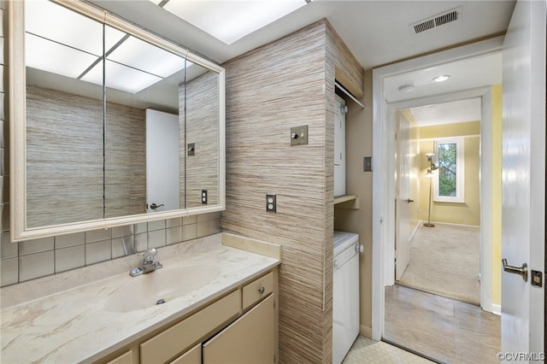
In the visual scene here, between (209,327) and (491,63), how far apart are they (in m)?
2.57

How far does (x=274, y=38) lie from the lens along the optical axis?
1.34 m

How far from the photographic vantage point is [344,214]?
1922mm

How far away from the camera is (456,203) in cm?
545

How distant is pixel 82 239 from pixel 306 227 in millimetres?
1105

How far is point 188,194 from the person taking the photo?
1434 mm

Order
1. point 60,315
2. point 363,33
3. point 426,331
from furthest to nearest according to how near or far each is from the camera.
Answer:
point 426,331
point 363,33
point 60,315

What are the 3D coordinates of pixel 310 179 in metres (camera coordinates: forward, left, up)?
(1.25, -0.21, 0.02)

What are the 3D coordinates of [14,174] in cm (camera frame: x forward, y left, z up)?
(82, 94, 3)

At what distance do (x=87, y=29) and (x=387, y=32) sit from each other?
1.56 metres

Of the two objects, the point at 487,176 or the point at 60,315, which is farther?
the point at 487,176

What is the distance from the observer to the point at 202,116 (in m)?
1.51

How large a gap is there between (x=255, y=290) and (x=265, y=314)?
19 cm

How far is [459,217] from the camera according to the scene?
5434 mm

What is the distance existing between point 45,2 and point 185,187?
0.99 meters

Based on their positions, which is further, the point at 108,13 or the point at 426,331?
the point at 426,331

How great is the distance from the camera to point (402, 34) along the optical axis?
4.38ft

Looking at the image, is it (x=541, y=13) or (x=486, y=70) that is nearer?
(x=541, y=13)

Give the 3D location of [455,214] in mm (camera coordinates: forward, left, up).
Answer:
(5469, -4449, -781)

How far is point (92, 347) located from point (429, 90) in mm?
2972

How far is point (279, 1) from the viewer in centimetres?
110

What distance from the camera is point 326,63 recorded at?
121cm

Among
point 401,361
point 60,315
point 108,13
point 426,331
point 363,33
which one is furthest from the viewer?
point 426,331
